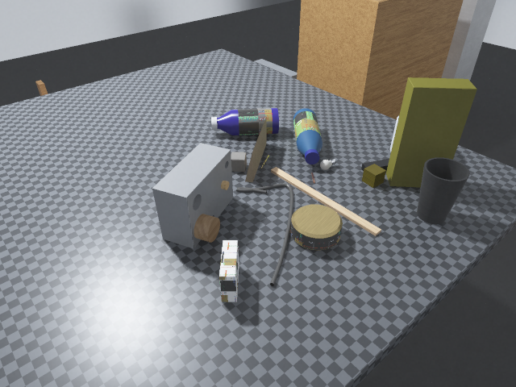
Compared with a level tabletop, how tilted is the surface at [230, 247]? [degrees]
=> 0
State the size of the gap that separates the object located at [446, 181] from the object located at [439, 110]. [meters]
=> 0.048
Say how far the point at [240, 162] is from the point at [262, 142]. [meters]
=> 0.081
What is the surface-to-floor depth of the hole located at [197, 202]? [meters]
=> 0.010
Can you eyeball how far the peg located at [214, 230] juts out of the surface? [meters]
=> 0.026
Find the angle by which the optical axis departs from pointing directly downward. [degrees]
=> 53
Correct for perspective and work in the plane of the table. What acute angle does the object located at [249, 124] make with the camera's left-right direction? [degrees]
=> 5
